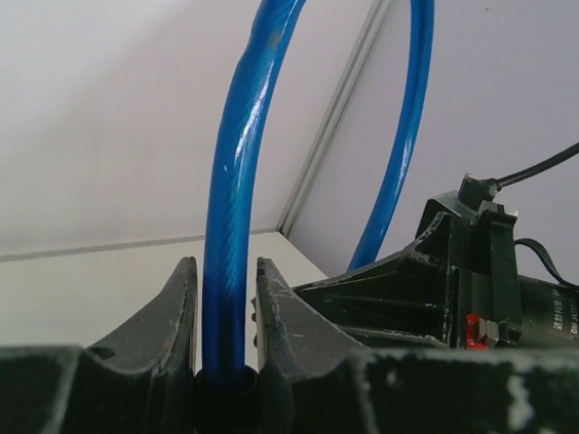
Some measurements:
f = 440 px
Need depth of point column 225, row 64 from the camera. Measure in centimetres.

72.0 centimetres

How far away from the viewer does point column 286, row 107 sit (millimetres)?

871 millimetres

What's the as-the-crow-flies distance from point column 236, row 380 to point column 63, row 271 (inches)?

25.1 inches

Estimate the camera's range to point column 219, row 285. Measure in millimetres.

110 millimetres

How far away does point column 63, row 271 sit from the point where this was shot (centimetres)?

64.5 centimetres

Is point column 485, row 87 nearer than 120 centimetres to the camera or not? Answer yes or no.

yes

